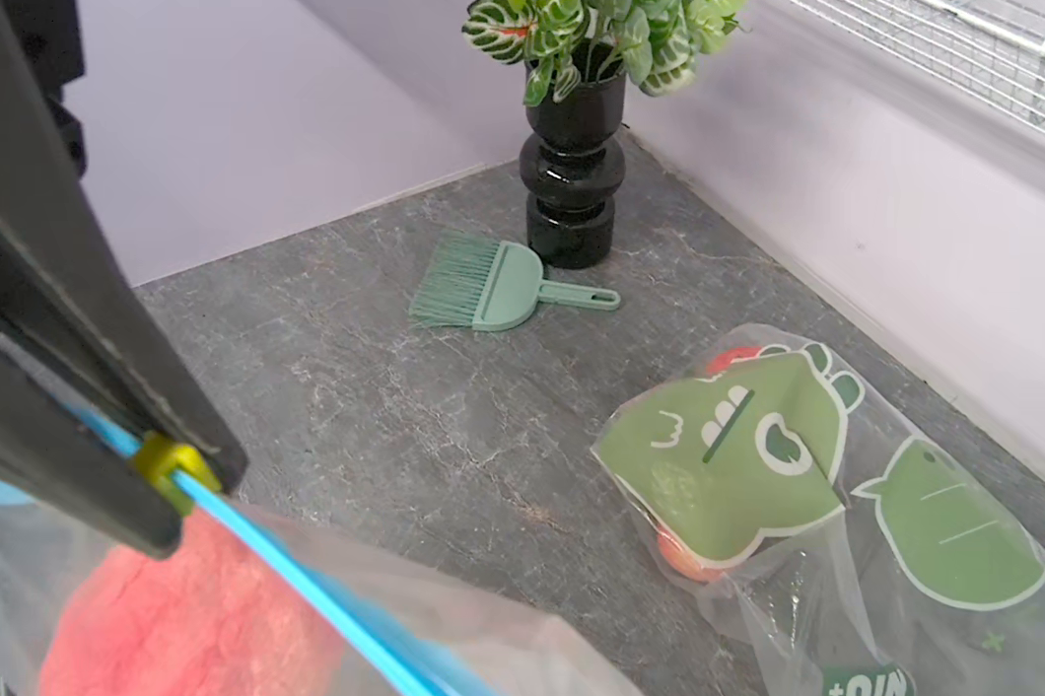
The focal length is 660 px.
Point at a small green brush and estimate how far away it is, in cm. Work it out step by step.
Pixel: (483, 288)
Edge pixels: (425, 275), (603, 310)
Span in pixels = √((603 − 425)² + (310 − 275)²) = 181 px
Physical span ≈ 17.9 cm
Distance = focal length × physical span / span in pixels = 660 × 17.9 / 181 = 65.3 cm
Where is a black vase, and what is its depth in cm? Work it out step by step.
Pixel: (569, 156)
Edge pixels: (519, 170), (624, 171)
Span in pixels = √((624 − 519)² + (171 − 170)²) = 105 px
Physical span ≈ 9.9 cm
Distance = focal length × physical span / span in pixels = 660 × 9.9 / 105 = 62.2 cm
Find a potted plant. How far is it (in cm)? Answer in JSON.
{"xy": [608, 0], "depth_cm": 49.0}
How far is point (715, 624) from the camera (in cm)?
44.1
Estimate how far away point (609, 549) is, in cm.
48.4
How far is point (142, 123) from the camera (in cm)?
60.3
